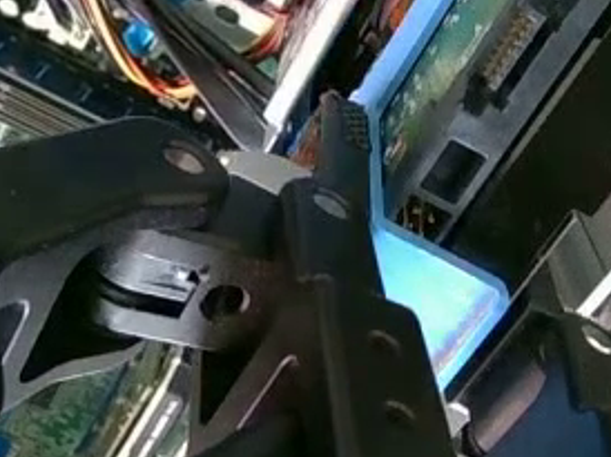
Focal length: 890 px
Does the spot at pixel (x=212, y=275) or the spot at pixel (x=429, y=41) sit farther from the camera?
the spot at pixel (x=429, y=41)
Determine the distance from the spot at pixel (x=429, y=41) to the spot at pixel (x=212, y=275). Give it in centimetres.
6.3cm
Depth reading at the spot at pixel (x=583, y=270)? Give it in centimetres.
19.4cm
